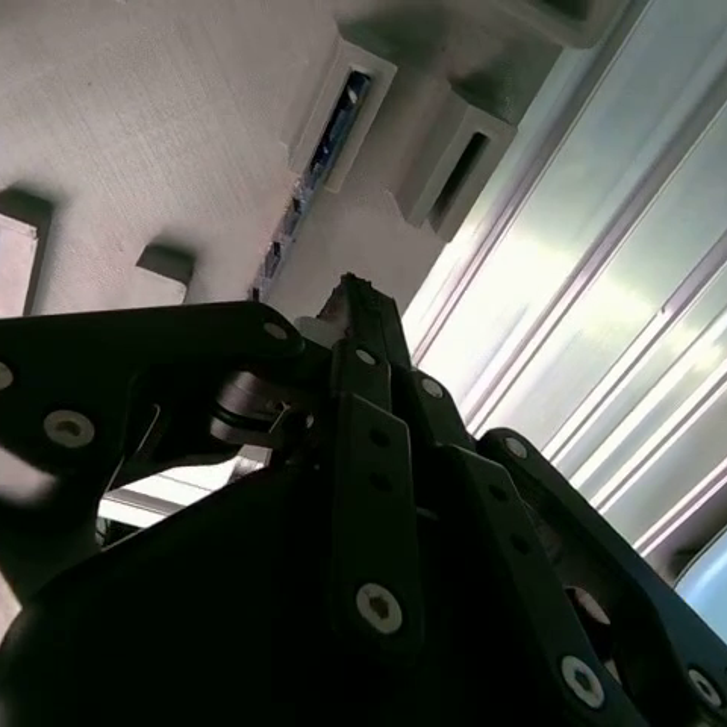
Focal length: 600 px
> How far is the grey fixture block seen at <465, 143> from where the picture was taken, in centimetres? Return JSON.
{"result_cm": 15.6}
